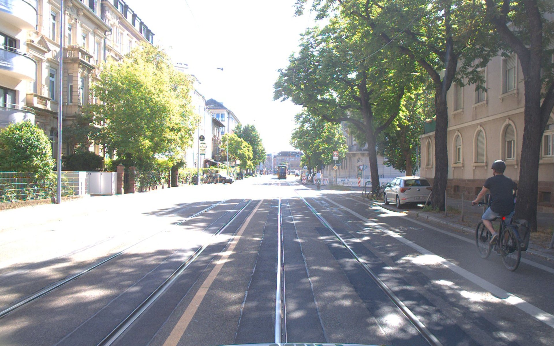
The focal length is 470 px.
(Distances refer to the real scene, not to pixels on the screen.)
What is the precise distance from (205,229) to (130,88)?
2130 centimetres

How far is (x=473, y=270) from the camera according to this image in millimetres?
7710

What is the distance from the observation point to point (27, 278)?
6.68 m

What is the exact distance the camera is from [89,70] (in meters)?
35.4

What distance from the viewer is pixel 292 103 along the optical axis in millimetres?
32600

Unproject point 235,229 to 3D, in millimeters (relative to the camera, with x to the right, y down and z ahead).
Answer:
(-1259, 1526, 12596)

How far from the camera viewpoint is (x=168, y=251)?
8.93 m

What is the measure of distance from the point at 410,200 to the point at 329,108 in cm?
1144

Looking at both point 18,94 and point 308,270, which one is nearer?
point 308,270

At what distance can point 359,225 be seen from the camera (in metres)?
14.2

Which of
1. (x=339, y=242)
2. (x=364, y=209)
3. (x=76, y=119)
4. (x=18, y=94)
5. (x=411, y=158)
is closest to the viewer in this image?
(x=339, y=242)

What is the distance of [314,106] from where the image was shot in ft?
102

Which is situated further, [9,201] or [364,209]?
[364,209]

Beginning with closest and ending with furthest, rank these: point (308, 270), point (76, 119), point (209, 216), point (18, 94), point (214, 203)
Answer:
point (308, 270), point (209, 216), point (214, 203), point (18, 94), point (76, 119)

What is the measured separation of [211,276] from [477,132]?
21534 millimetres

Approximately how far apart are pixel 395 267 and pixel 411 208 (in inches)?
563

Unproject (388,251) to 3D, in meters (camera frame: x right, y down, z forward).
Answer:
(2.21, 1.60, 9.63)

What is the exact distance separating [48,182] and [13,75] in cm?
1009

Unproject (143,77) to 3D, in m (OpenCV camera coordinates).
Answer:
(-9.31, -5.93, 31.39)

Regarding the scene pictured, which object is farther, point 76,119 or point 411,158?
point 411,158

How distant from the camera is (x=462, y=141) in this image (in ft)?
87.6

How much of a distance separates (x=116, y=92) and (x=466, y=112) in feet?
72.7

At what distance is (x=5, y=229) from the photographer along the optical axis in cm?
1186
